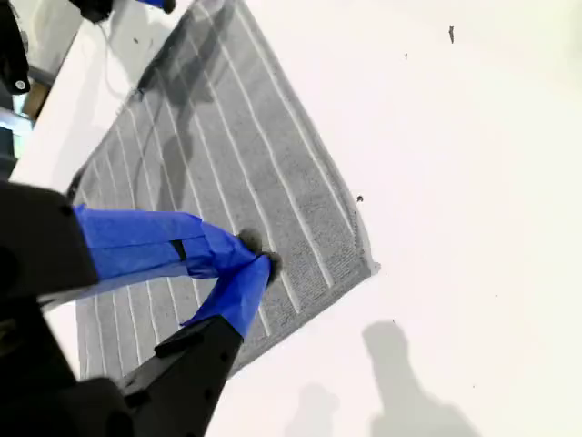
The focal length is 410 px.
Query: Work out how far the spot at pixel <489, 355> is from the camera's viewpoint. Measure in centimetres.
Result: Somewhere near 14.6 centimetres.
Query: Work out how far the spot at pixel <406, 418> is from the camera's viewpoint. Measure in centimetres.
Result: Somewhere near 15.8 centimetres.
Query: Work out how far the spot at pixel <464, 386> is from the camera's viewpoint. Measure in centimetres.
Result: Somewhere near 14.9 centimetres.
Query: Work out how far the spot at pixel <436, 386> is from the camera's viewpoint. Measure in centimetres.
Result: Somewhere near 15.5 centimetres.
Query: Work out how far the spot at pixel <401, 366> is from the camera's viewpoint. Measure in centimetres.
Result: Somewhere near 16.4 centimetres.
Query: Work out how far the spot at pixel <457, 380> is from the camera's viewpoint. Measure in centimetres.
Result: Somewhere near 15.1 centimetres.
